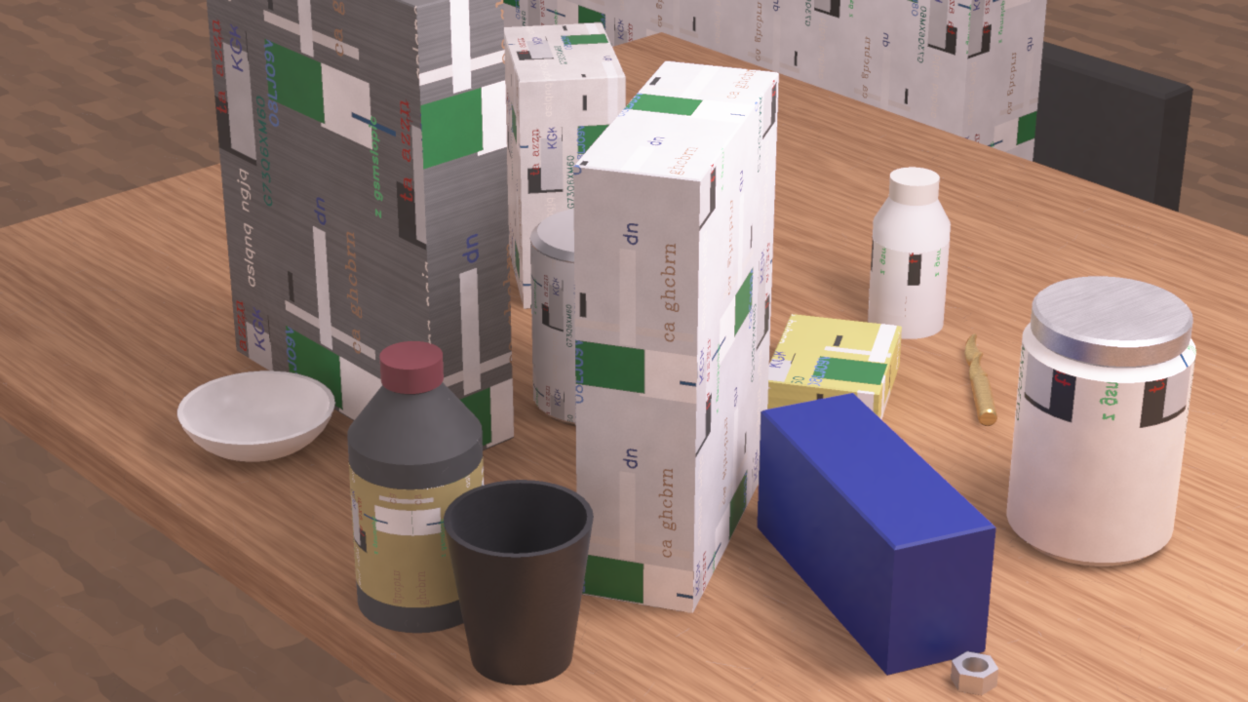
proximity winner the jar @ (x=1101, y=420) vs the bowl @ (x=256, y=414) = jar
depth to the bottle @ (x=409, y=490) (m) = 1.07
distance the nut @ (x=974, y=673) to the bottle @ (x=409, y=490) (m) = 0.28
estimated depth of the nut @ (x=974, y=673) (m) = 1.06
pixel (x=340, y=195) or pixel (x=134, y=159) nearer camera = pixel (x=340, y=195)
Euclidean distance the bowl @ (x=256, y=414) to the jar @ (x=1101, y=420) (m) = 0.48
